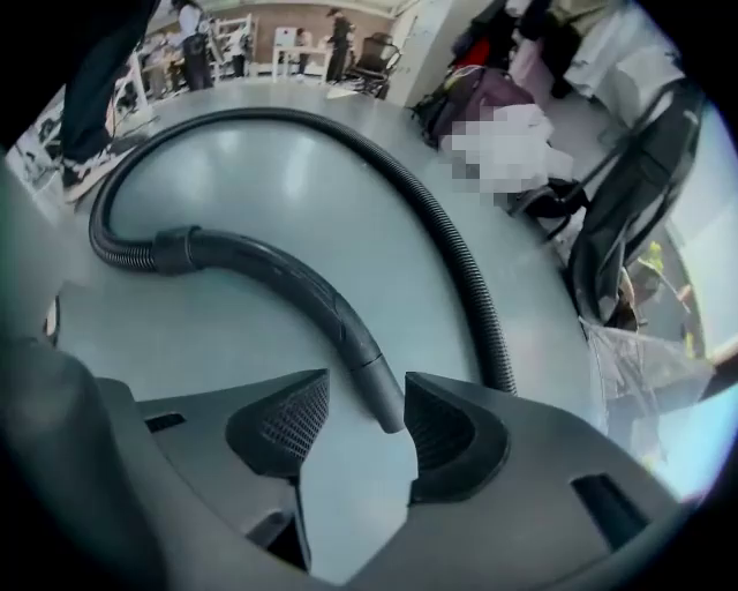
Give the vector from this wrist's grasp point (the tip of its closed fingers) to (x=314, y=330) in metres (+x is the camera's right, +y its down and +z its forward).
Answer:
(-0.049, -0.007, 0.081)

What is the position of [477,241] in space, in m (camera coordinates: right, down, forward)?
(0.236, -0.100, 0.321)

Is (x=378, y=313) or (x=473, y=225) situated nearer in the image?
(x=378, y=313)

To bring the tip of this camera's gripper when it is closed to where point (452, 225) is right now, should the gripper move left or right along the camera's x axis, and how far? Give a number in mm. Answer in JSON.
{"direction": "right", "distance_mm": 146}

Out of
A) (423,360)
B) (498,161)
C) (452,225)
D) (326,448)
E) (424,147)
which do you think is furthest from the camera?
(424,147)

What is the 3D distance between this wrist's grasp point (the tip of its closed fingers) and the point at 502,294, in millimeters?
313

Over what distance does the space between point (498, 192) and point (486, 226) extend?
357 millimetres

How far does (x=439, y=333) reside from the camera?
0.21 metres

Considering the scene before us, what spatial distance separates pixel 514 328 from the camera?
250 mm

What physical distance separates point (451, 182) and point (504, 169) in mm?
257

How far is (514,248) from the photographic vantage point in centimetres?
37.3

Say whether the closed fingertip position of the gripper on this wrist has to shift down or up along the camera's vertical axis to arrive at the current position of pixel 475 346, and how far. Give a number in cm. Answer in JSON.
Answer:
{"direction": "down", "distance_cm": 2.8}

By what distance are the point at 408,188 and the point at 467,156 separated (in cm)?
42.0

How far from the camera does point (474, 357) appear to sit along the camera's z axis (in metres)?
0.21

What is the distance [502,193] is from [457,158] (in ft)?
0.78

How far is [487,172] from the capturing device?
1.548ft

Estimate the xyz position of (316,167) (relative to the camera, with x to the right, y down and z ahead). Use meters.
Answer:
(-0.092, -0.232, 0.286)

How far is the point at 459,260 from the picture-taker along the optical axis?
0.24 metres

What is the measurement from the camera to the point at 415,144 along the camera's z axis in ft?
1.60

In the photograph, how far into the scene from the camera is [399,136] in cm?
48.7

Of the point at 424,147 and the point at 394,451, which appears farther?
the point at 424,147

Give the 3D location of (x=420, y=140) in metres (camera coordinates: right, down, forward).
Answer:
(0.215, -0.579, 0.537)

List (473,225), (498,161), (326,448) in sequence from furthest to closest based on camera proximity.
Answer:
(498,161), (473,225), (326,448)

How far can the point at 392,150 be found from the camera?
411mm

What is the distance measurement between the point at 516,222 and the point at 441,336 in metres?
0.57

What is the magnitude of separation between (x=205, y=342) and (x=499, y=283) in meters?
0.46

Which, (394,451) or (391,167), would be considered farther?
(391,167)
